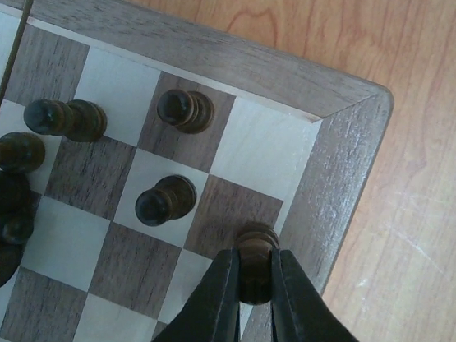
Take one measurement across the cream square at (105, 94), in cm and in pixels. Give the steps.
True span ≈ 2.9 cm
Edges: (78, 85), (148, 108)
Span in the image = √((148 - 78)² + (108 - 85)²) = 74 px
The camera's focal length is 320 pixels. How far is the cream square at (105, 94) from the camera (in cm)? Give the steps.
Distance from the camera = focal length × true span / span in the image = 320 × 2.9 / 74 = 12.5 cm
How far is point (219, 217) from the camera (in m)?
0.122
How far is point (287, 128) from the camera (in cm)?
11.9
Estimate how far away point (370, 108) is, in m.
0.116
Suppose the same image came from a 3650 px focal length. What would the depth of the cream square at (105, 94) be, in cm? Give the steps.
Distance from the camera = focal length × true span / span in the image = 3650 × 2.9 / 74 = 143.0 cm
